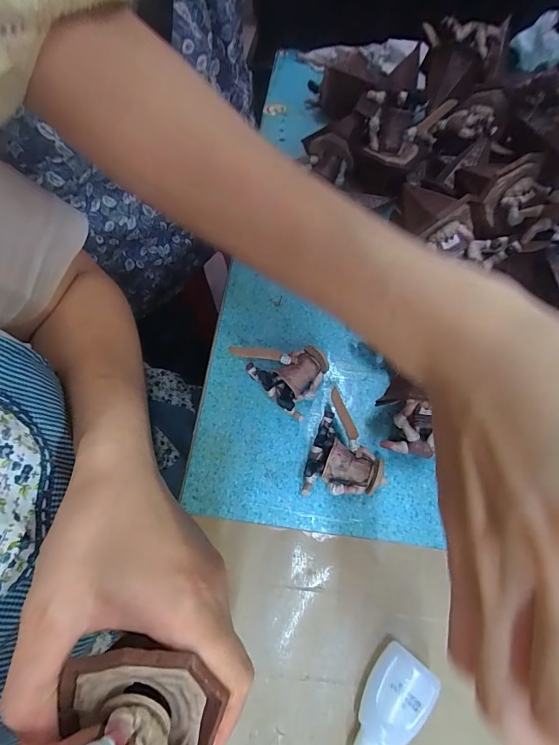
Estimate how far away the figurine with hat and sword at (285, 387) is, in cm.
31.3
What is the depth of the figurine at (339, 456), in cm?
28.8
